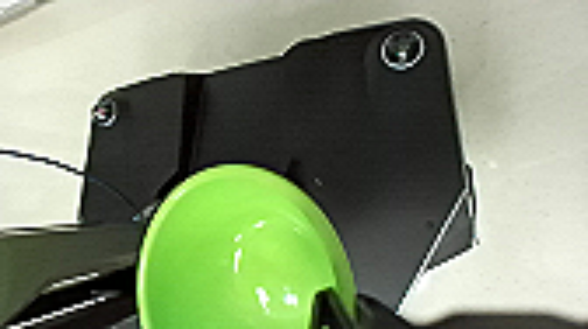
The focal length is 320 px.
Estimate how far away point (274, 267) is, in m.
0.179
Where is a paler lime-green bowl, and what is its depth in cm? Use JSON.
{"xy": [243, 253], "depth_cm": 18.4}
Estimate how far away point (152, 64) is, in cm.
94.6
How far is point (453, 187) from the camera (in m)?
0.374
